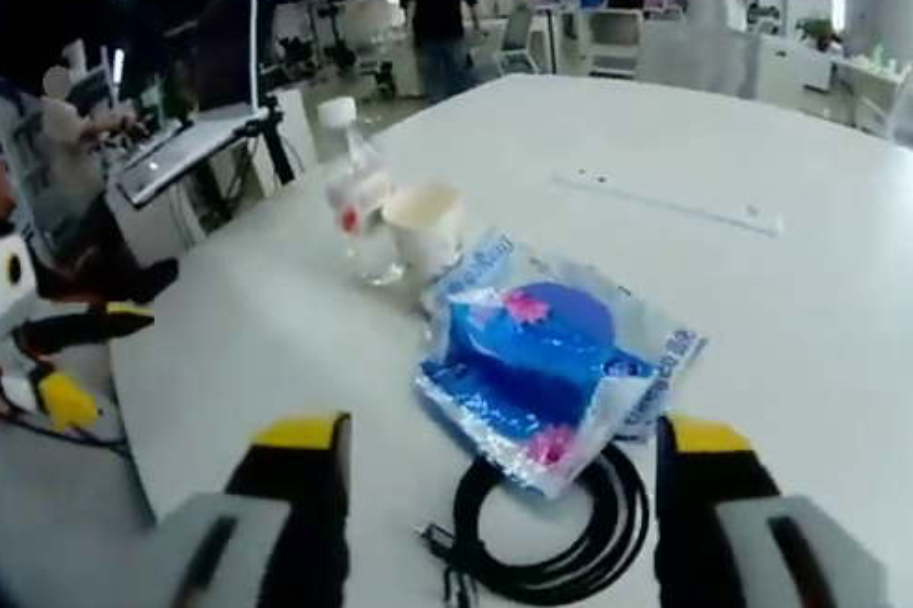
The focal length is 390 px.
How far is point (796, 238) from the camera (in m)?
0.344
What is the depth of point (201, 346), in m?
0.319
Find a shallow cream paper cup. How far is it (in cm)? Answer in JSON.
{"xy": [421, 214], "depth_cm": 31.8}
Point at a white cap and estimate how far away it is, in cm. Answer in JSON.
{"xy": [339, 112], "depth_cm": 28.3}
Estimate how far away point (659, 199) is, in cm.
43.6
